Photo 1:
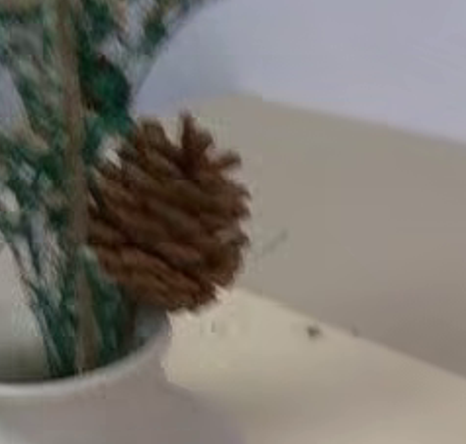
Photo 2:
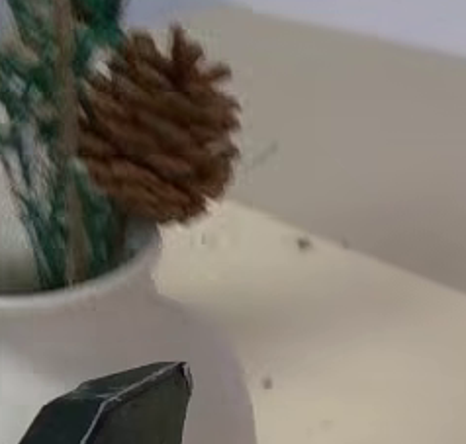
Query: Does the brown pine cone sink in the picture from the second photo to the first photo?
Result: Yes.
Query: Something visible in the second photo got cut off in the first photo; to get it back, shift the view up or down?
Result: Down.
